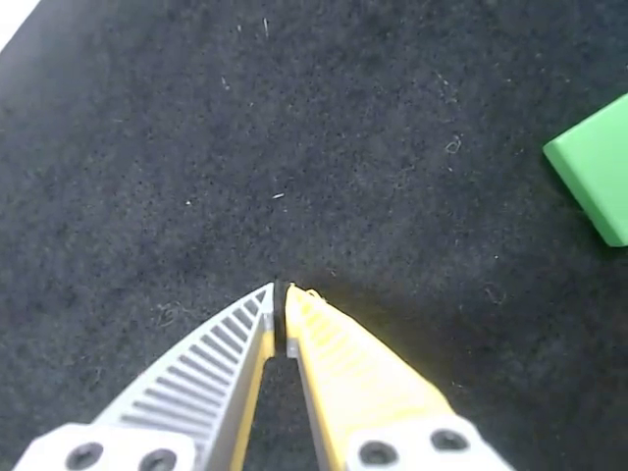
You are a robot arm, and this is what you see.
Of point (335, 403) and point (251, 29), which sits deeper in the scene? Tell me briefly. Point (251, 29) is the more distant one.
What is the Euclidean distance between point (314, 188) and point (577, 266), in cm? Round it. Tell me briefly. The distance is about 8 centimetres.
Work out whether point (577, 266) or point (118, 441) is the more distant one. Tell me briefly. point (577, 266)
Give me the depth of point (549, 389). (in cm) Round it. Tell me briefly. The depth is 13 centimetres.
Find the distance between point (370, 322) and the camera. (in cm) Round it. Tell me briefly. Its depth is about 13 centimetres.
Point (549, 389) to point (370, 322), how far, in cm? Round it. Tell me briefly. About 6 centimetres.
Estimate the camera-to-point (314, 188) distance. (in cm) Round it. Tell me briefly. Close to 13 centimetres.
